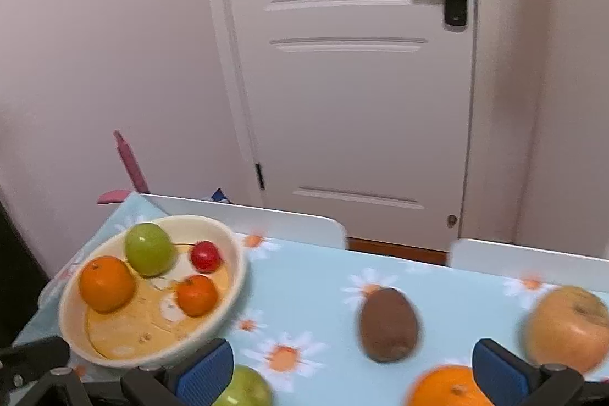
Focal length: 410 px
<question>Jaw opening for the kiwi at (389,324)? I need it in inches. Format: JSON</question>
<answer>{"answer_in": 2.0}</answer>
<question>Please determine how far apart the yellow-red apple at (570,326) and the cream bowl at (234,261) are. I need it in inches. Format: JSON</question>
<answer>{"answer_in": 11.6}</answer>
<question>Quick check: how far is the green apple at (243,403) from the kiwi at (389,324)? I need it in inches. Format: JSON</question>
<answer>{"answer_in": 4.8}</answer>
